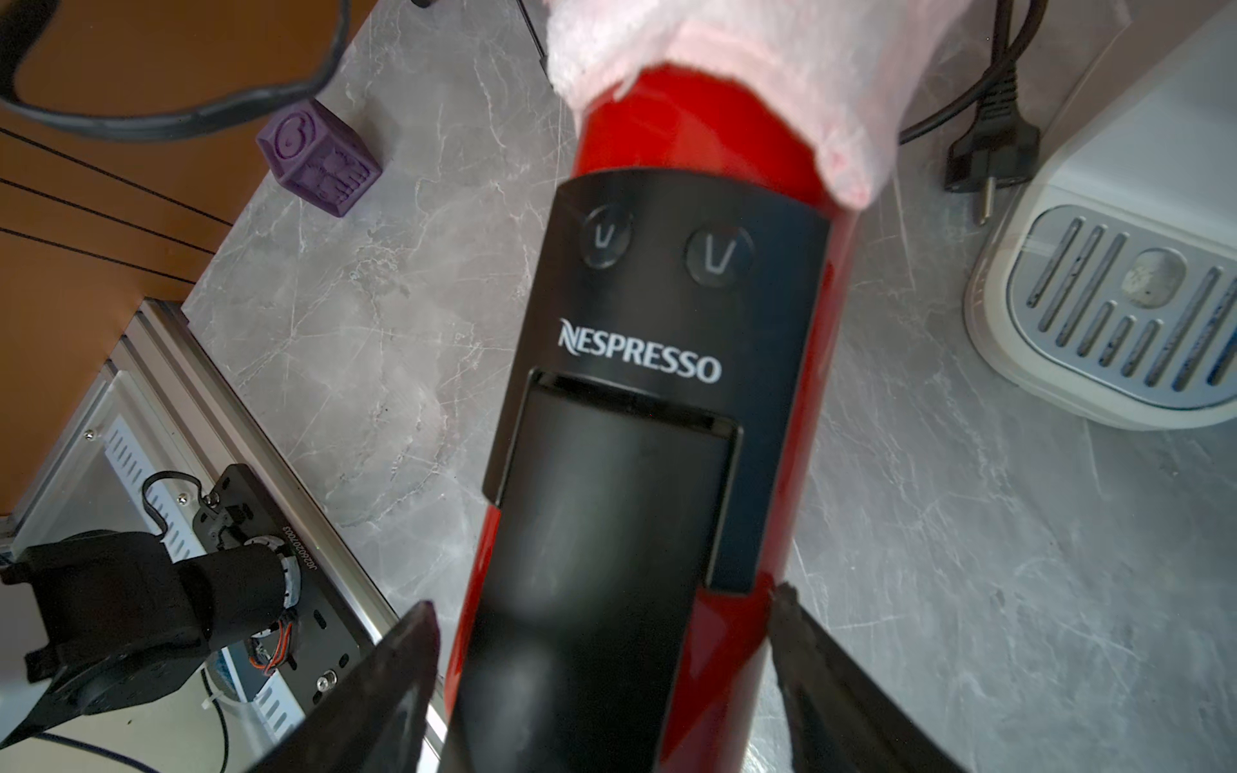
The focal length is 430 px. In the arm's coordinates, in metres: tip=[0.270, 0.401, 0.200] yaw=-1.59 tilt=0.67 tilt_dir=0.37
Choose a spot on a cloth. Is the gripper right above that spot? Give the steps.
Cloth: at (831, 60)
Where the gripper would land: (607, 624)
Offset right in the picture ~ 0.048 m
Offset up in the picture ~ 0.107 m
Picture right, in the arm's axes = (cos(yaw), sin(yaw)) = (cos(-1.59), sin(-1.59)) = (-0.019, -1.000)
Picture up, in the arm's axes = (-sin(yaw), cos(yaw)) = (1.000, -0.019)
Move = offset right * picture right + offset up * picture up = 0.048 * (-0.019, -1.000) + 0.107 * (1.000, -0.019) = (0.106, -0.050) m
New position = tip + move = (0.270, 0.401) + (0.106, -0.050) = (0.376, 0.351) m
Length of the move = sqrt(0.106**2 + (-0.050)**2) = 0.117 m
Lined up (within 0.02 m)? 0.117 >= 0.02, so no
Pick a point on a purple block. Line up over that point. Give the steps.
Purple block: at (319, 159)
Where the gripper would land: (607, 624)
Offset right in the picture ~ -0.275 m
Offset up in the picture ~ 0.240 m
Picture right, in the arm's axes = (cos(yaw), sin(yaw)) = (cos(-1.59), sin(-1.59)) = (-0.019, -1.000)
Picture up, in the arm's axes = (-sin(yaw), cos(yaw)) = (1.000, -0.019)
Move = offset right * picture right + offset up * picture up = -0.275 * (-0.019, -1.000) + 0.240 * (1.000, -0.019) = (0.245, 0.270) m
New position = tip + move = (0.270, 0.401) + (0.245, 0.270) = (0.515, 0.671) m
Length of the move = sqrt(0.245**2 + 0.270**2) = 0.365 m
Already lined up (within 0.02 m)? 0.365 >= 0.02, so no
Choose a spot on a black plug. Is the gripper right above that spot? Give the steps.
Black plug: at (994, 154)
Where the gripper would land: (607, 624)
Offset right in the picture ~ 0.160 m
Offset up in the picture ~ 0.177 m
Picture right, in the arm's axes = (cos(yaw), sin(yaw)) = (cos(-1.59), sin(-1.59)) = (-0.019, -1.000)
Picture up, in the arm's axes = (-sin(yaw), cos(yaw)) = (1.000, -0.019)
Move = offset right * picture right + offset up * picture up = 0.160 * (-0.019, -1.000) + 0.177 * (1.000, -0.019) = (0.174, -0.163) m
New position = tip + move = (0.270, 0.401) + (0.174, -0.163) = (0.444, 0.238) m
Length of the move = sqrt(0.174**2 + (-0.163)**2) = 0.238 m
Lined up (within 0.02 m)? 0.238 >= 0.02, so no
